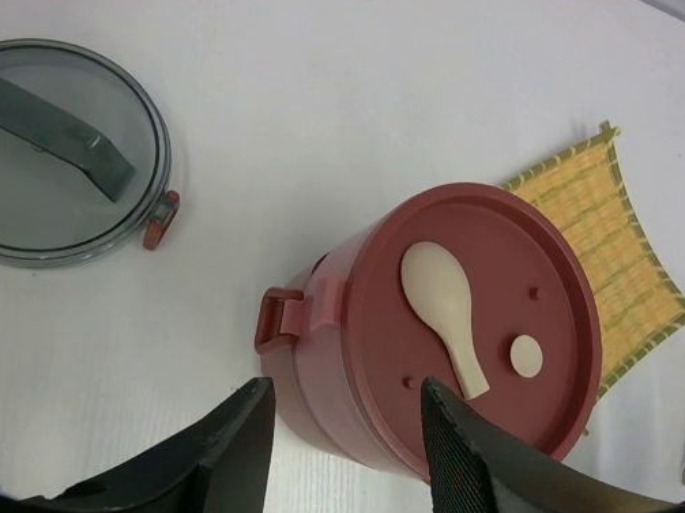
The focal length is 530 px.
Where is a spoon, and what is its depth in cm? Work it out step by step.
Location: (435, 280)
Edge pixels: (413, 244), (481, 368)
Apparent size = √((481 − 413)² + (368 − 244)²) = 141 px
Real size ≈ 6.6 cm
Distance from the camera = focal length × real size / apparent size = 530 × 6.6 / 141 = 24.8 cm
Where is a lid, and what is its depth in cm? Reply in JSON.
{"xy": [36, 147], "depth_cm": 30.6}
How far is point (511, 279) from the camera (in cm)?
26.8
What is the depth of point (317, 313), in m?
0.229
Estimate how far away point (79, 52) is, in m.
0.327
